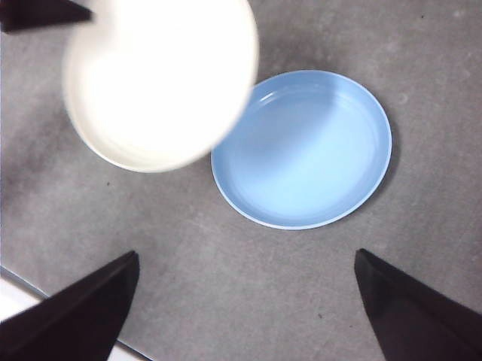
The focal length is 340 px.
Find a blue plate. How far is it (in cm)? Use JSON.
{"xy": [303, 158], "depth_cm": 39.4}
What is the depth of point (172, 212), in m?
0.415
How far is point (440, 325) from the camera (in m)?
0.076
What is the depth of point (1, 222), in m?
0.481
